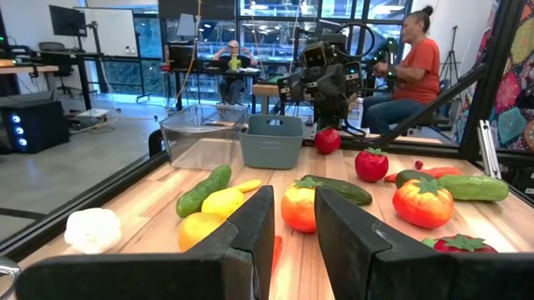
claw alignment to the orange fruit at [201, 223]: left 9.0cm; down 13.0cm
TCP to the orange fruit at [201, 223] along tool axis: 17.1cm
